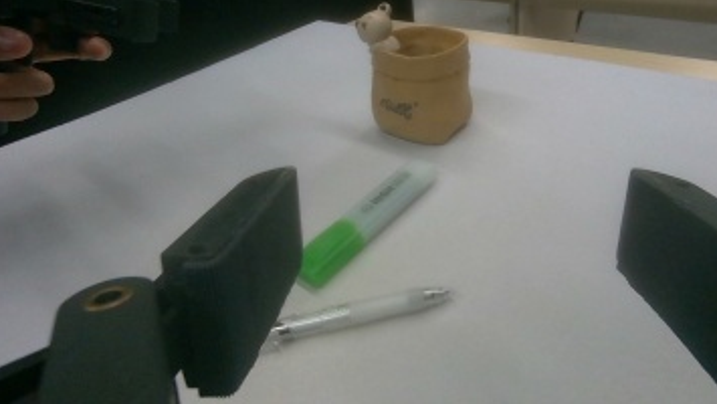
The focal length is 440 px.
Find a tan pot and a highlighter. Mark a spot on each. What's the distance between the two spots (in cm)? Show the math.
Tan pot: at (421, 93), depth ~ 33.6 cm
Highlighter: at (332, 249), depth ~ 25.4 cm
Offset in the image plane ~ 11.5 cm
Depth offset = 33.6 - 25.4 = 8.2 cm
Straight-line distance = sqrt(offset in the image plane**2 + depth offset**2) = sqrt(11.5**2 + 8.2**2) = 14.1 cm
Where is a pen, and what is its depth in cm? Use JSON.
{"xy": [346, 316], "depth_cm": 22.2}
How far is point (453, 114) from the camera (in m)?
0.347
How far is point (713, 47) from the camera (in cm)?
207.2
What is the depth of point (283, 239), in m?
0.084
